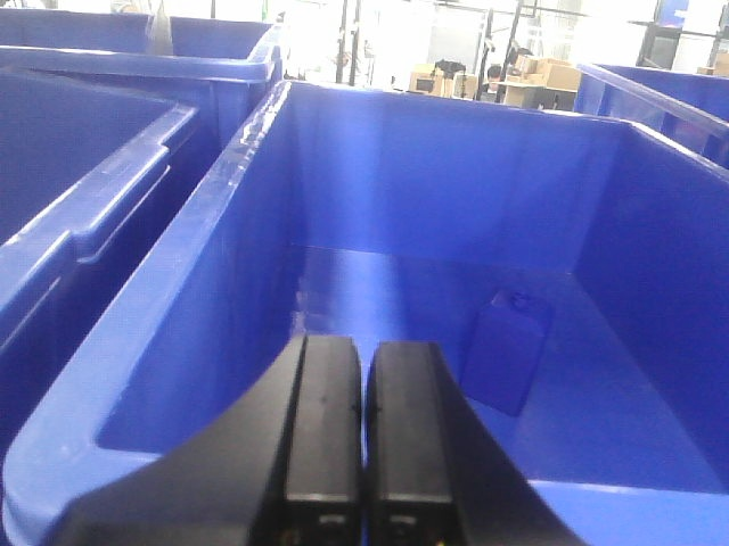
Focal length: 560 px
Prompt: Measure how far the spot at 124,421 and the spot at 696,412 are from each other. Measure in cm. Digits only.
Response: 39.8

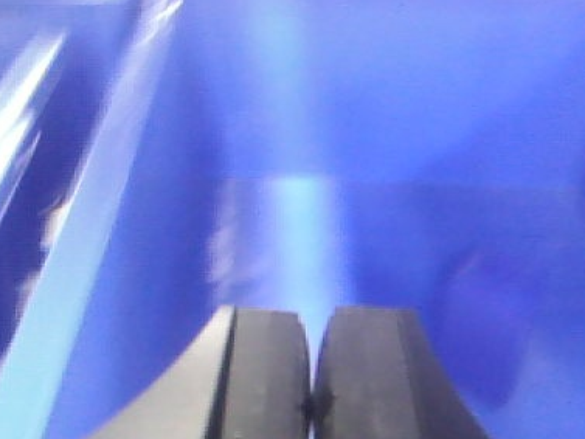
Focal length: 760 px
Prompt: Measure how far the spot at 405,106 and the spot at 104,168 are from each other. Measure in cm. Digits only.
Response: 33.0

